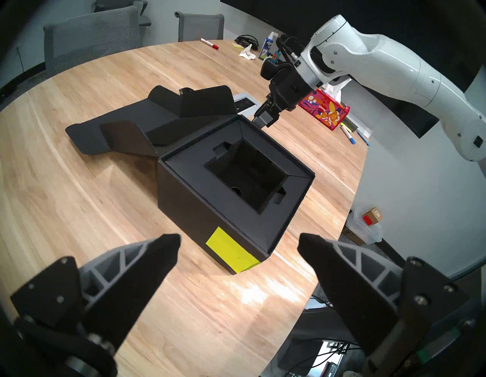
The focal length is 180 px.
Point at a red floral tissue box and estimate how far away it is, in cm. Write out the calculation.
Pixel: (318, 104)
Edges: (316, 118), (331, 97)
Size in pixels = √((331 − 316)² + (118 − 97)²) = 26 px
Actual size ≈ 12.1 cm
Distance from the camera = focal length × actual size / size in pixels = 180 × 12.1 / 26 = 83.8 cm
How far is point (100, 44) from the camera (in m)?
0.605
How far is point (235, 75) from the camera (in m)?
0.867
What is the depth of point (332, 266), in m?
0.080
